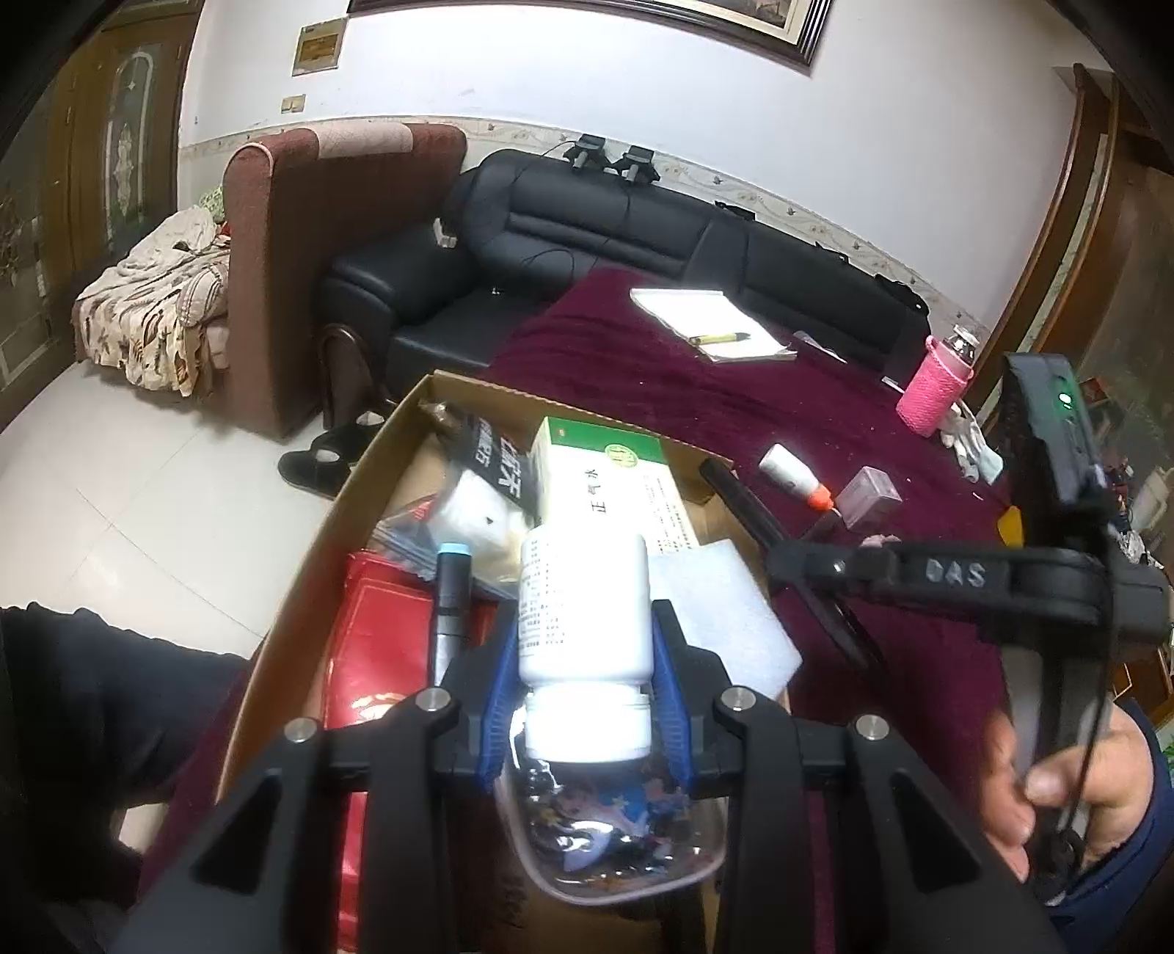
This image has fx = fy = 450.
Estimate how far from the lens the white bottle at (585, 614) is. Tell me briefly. Close to 4.0 inches.
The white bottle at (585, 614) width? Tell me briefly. About 1.2 inches across.
